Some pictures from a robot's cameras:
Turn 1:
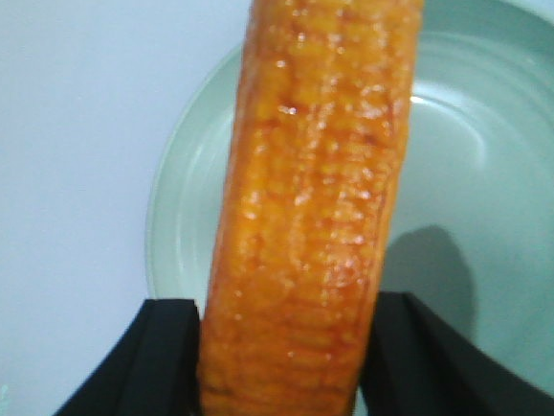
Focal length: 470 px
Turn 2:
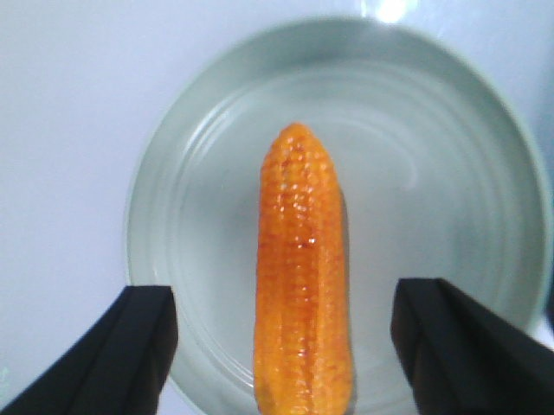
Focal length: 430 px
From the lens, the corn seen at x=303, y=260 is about 0.18 meters away.
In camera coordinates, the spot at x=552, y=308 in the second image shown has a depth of 0.16 meters.
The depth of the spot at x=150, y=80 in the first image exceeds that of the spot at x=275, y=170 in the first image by 0.18 meters.
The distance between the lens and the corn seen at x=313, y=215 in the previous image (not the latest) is 0.09 meters.
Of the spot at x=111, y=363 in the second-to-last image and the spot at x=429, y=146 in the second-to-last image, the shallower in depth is the spot at x=111, y=363 in the second-to-last image.
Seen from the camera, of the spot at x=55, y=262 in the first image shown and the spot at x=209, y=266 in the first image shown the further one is the spot at x=55, y=262 in the first image shown.
